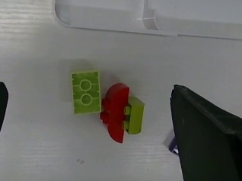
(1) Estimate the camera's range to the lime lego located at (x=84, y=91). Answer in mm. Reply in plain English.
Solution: The lime lego located at (x=84, y=91) is at a depth of 330 mm.
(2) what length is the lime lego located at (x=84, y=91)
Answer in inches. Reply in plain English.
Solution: The longest measurement of the lime lego located at (x=84, y=91) is around 1.9 in.
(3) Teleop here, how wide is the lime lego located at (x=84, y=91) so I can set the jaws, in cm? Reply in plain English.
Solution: Width-wise, the lime lego located at (x=84, y=91) comes in at 3.1 cm.
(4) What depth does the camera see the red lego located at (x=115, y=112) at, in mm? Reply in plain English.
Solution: The distance from the camera to the red lego located at (x=115, y=112) is 325 mm.
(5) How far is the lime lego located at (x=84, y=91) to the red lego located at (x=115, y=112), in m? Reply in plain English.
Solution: The straight-line distance between the lime lego located at (x=84, y=91) and the red lego located at (x=115, y=112) is 0.040 m.
